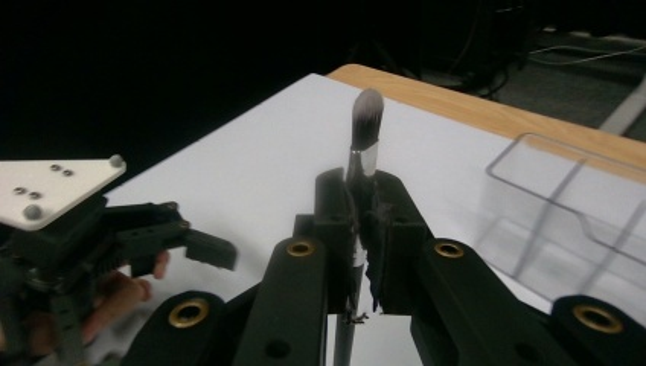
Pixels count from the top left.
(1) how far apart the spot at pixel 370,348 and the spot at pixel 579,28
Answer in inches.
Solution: Around 88.7 inches
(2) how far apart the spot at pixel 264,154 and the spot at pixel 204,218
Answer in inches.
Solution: Around 4.8 inches
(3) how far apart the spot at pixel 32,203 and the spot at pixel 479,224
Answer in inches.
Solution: Around 11.9 inches
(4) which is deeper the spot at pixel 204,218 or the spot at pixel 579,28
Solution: The spot at pixel 579,28
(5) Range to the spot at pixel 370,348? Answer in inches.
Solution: Around 10.3 inches
